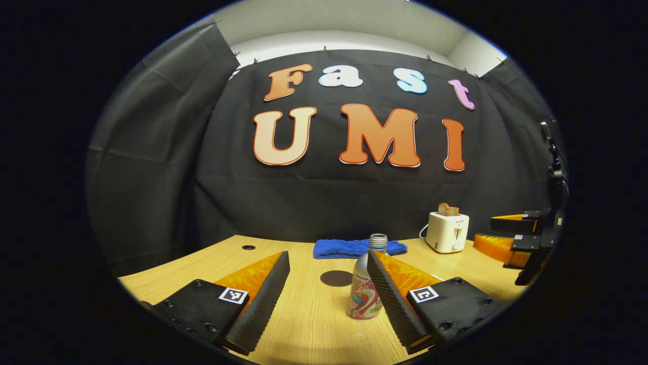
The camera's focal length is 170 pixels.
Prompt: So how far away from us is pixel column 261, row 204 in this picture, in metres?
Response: ~0.68 metres.

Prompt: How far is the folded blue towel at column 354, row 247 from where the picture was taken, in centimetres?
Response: ~52 centimetres.

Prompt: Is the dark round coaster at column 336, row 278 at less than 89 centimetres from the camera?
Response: Yes.

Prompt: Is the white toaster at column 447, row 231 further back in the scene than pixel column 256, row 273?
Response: Yes.

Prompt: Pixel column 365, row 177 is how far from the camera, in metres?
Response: ~0.64 metres.

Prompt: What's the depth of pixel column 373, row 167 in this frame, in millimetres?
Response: ~639 millimetres.

